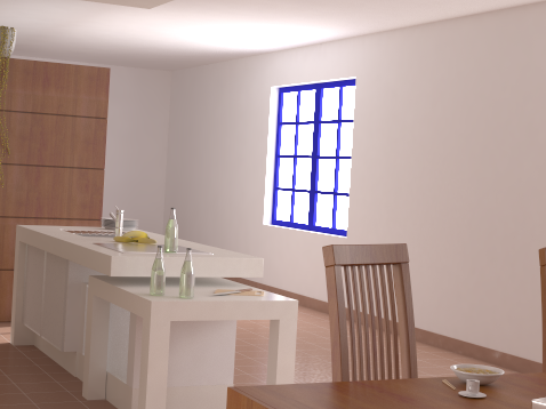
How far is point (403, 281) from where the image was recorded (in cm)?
291

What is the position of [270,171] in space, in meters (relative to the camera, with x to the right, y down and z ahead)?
(-0.03, -0.34, 10.53)

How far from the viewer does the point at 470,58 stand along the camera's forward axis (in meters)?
7.48

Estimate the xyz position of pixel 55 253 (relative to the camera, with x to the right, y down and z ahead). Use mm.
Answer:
(-1261, 281, 5880)

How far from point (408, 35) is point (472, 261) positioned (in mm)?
2007

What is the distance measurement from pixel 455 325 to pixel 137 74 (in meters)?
6.75

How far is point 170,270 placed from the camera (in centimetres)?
505

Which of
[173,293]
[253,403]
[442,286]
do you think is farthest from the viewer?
[442,286]

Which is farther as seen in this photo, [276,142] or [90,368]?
[276,142]

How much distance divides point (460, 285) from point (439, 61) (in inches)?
68.6

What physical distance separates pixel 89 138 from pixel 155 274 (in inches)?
136

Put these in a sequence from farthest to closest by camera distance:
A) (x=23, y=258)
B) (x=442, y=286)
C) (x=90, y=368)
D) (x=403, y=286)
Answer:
(x=442, y=286), (x=23, y=258), (x=90, y=368), (x=403, y=286)

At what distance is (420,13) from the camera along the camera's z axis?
751 centimetres

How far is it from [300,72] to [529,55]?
336cm

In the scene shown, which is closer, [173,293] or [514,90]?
[173,293]

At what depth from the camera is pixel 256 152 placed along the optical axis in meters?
10.8

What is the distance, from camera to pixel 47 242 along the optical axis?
19.9 ft

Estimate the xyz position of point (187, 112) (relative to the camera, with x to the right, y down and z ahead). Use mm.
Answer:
(-1059, -1145, 12584)

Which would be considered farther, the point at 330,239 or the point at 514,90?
the point at 330,239

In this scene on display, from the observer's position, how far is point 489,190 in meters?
7.23

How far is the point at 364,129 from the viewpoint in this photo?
878 centimetres

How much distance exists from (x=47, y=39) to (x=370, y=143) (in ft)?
12.5

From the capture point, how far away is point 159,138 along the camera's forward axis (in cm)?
1314
